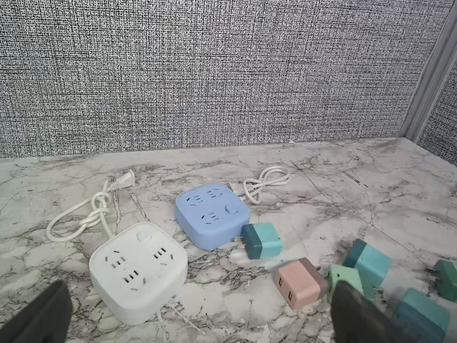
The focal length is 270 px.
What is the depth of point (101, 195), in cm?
41.1
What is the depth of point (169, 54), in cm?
56.4
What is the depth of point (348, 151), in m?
0.646
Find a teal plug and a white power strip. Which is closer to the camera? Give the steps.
Teal plug: pixel (262, 239), depth: about 36.1 cm
White power strip: pixel (137, 265), depth: about 31.1 cm
Depths: 31.1 < 36.1
Closer to the camera: white power strip
